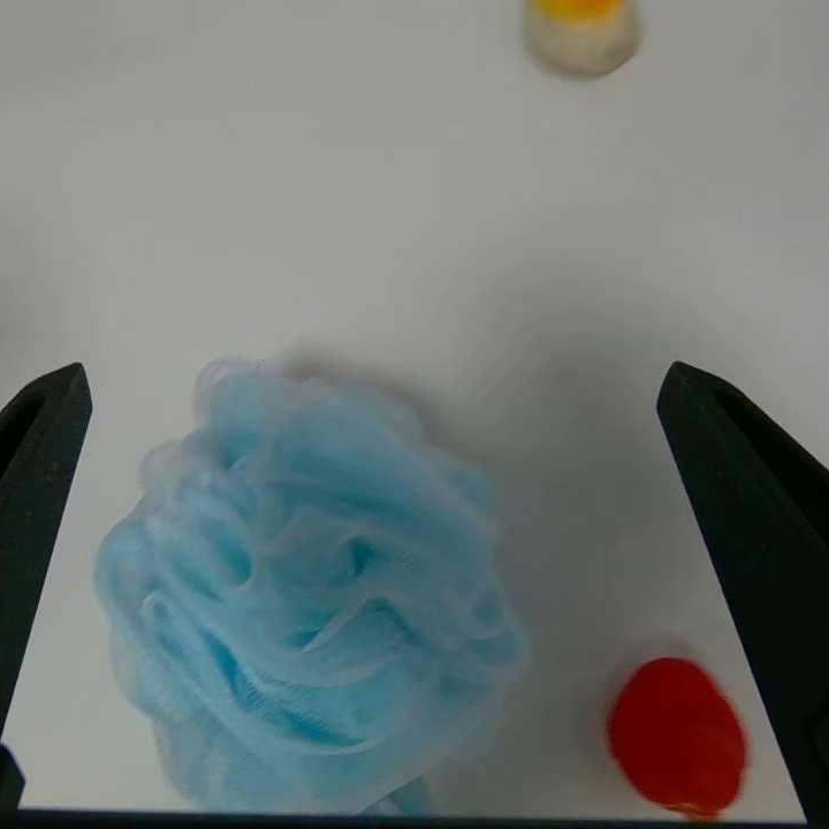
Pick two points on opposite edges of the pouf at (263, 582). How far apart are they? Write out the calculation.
Actual span ≈ 12.4 cm
Edges: (139, 502), (480, 722)
Apparent span = √((480 − 139)² + (722 − 502)²) = 406 px
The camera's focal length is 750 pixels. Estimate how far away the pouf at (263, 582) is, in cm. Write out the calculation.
Depth = focal length × actual span ÷ apparent span = 750 × 12.4 ÷ 406 = 22.9 cm
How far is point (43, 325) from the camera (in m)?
0.369
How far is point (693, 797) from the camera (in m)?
0.243
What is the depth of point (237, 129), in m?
0.410
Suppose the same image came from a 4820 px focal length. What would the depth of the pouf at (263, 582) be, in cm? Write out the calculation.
Depth = focal length × actual span ÷ apparent span = 4820 × 12.4 ÷ 406 = 147.2 cm
